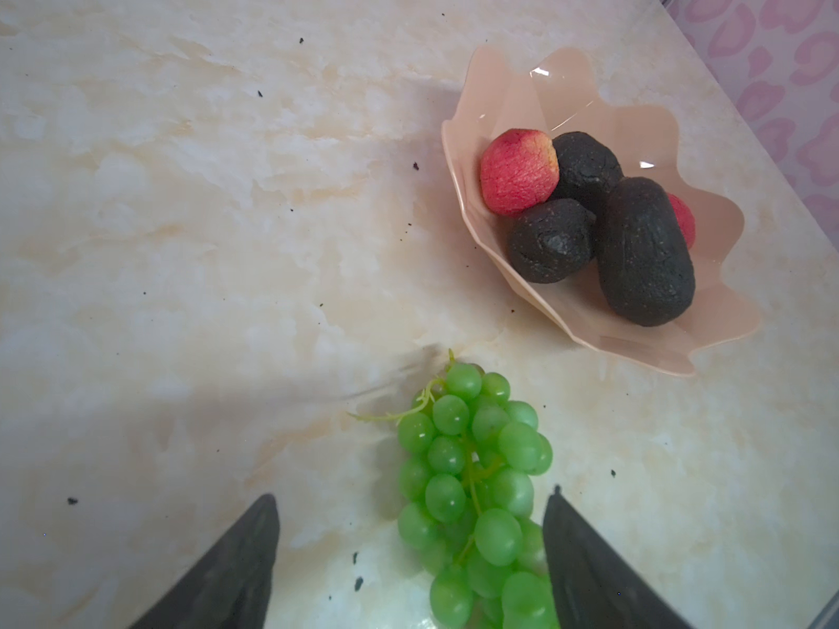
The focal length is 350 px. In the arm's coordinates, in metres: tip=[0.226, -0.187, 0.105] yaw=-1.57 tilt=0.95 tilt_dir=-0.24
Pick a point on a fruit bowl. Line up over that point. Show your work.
Fruit bowl: pixel (548, 99)
Where the gripper would land: (344, 506)
Gap right in the picture ≈ 0.142 m
Gap up in the picture ≈ 0.284 m
Picture right, in the arm's axes = (cos(yaw), sin(yaw)) = (cos(-1.57), sin(-1.57)) = (0.001, -1.000)
Picture up, in the arm's axes = (-sin(yaw), cos(yaw)) = (1.000, 0.001)
Move = gap right × picture right + gap up × picture up = 0.142 × (0.001, -1.000) + 0.284 × (1.000, 0.001) = (0.284, -0.142) m
New position = tip + move = (0.226, -0.187) + (0.284, -0.142) = (0.510, -0.329) m
Distance to move = √(0.284² + (-0.142)²) = 0.318 m
Lined up before the move (within 0.02 m)? 0.318 ≥ 0.02, so no
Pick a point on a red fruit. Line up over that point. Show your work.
Red fruit: pixel (520, 158)
Where the gripper would land: (344, 506)
Gap right in the picture ≈ 0.090 m
Gap up in the picture ≈ 0.189 m
Picture right, in the arm's axes = (cos(yaw), sin(yaw)) = (cos(-1.57), sin(-1.57)) = (0.001, -1.000)
Picture up, in the arm's axes = (-sin(yaw), cos(yaw)) = (1.000, 0.001)
Move = gap right × picture right + gap up × picture up = 0.090 × (0.001, -1.000) + 0.189 × (1.000, 0.001) = (0.189, -0.090) m
New position = tip + move = (0.226, -0.187) + (0.189, -0.090) = (0.415, -0.277) m
Distance to move = √(0.189² + (-0.090)²) = 0.209 m
Lined up before the move (within 0.02 m)? 0.209 ≥ 0.02, so no
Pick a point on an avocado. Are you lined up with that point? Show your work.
Avocado: pixel (646, 267)
Where the gripper would land: (344, 506)
Gap right in the picture ≈ 0.162 m
Gap up in the picture ≈ 0.120 m
Picture right, in the arm's axes = (cos(yaw), sin(yaw)) = (cos(-1.57), sin(-1.57)) = (0.001, -1.000)
Picture up, in the arm's axes = (-sin(yaw), cos(yaw)) = (1.000, 0.001)
Move = gap right × picture right + gap up × picture up = 0.162 × (0.001, -1.000) + 0.120 × (1.000, 0.001) = (0.120, -0.162) m
New position = tip + move = (0.226, -0.187) + (0.120, -0.162) = (0.346, -0.349) m
Distance to move = √(0.120² + (-0.162)²) = 0.202 m
Lined up (within 0.02 m)? 0.202 ≥ 0.02, so no
